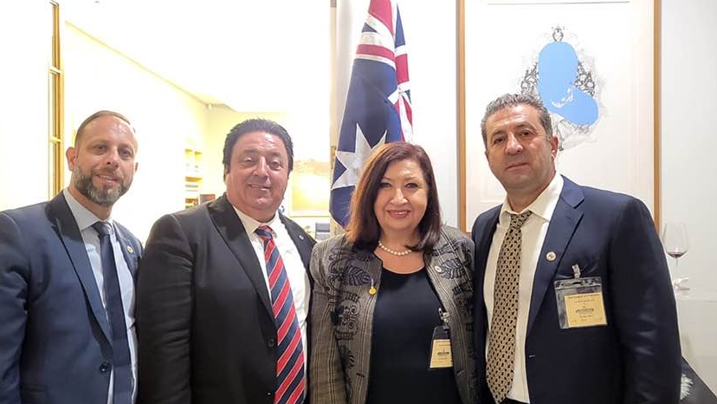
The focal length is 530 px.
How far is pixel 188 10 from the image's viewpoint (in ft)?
14.3

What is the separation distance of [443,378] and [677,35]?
77.3 inches

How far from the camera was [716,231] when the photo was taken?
98.6 inches

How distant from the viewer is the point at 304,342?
71.2 inches

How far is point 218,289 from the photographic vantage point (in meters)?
1.69

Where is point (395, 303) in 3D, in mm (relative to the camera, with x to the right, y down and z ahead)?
(117, 322, 1709)

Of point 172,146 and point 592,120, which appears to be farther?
point 172,146

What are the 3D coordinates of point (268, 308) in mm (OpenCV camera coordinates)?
(-289, 342, 1713)

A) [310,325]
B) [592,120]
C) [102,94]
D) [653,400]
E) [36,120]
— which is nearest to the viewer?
[653,400]

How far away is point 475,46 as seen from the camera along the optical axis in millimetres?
2512

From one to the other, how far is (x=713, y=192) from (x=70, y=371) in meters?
2.70

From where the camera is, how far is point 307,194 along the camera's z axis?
8518 millimetres

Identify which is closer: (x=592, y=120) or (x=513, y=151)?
(x=513, y=151)

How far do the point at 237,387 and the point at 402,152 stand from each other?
3.08 ft

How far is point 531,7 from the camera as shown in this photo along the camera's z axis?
8.21ft

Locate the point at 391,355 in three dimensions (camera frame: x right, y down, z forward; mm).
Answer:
(103, 476, 1666)

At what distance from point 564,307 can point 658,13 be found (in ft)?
5.50

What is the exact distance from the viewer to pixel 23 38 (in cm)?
292

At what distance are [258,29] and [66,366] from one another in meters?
3.91

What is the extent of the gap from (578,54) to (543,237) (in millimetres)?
1232

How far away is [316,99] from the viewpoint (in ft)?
26.0

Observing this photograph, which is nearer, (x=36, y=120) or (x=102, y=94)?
(x=36, y=120)

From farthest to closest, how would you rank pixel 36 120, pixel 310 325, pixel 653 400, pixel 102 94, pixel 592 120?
pixel 102 94 > pixel 36 120 > pixel 592 120 > pixel 310 325 > pixel 653 400
